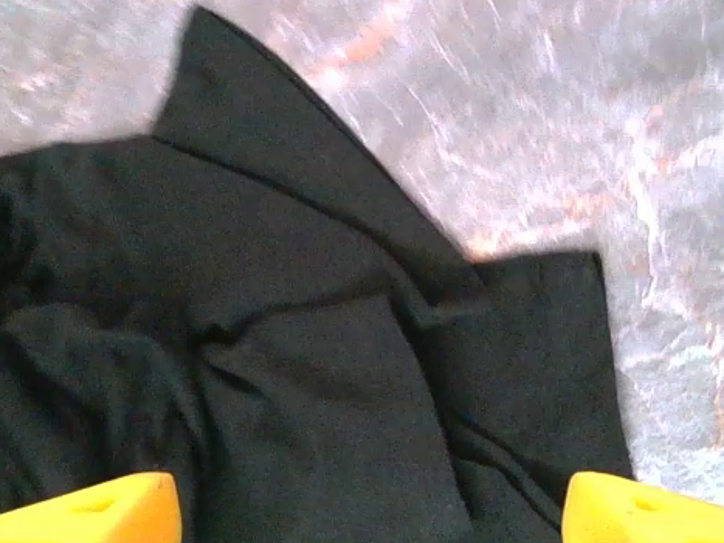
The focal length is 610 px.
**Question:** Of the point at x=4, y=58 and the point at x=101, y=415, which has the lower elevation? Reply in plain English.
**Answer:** Of the point at x=4, y=58 and the point at x=101, y=415, the point at x=4, y=58 is lower.

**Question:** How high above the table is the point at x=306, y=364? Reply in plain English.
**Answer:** Measured up from the table, the point at x=306, y=364 is at 2.6 cm.

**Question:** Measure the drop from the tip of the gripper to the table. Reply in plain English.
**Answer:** The fingertips are 14.3 cm off the table.

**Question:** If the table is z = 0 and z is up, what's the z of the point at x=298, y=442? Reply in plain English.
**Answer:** The point at x=298, y=442 is 3.3 cm above the table.

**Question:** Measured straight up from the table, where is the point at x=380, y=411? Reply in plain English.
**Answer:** Relative to the table, the height of the point at x=380, y=411 is 2.5 cm.

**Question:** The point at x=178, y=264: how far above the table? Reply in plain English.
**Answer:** Measured up from the table, the point at x=178, y=264 is at 1.9 cm.

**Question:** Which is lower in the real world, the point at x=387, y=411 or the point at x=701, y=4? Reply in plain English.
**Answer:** The one that's lower is the point at x=701, y=4.

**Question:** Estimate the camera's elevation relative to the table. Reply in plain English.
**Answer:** The lens's height over the table is 22.3 cm.

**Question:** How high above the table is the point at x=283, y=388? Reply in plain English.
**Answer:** Relative to the table, the height of the point at x=283, y=388 is 3.1 cm.

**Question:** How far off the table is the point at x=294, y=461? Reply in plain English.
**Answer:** The point at x=294, y=461 is 3.4 cm above the table.

